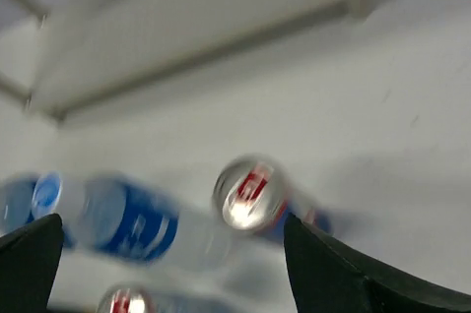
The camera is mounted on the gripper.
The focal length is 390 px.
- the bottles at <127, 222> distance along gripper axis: 7.1 cm.
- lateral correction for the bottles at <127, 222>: Left.
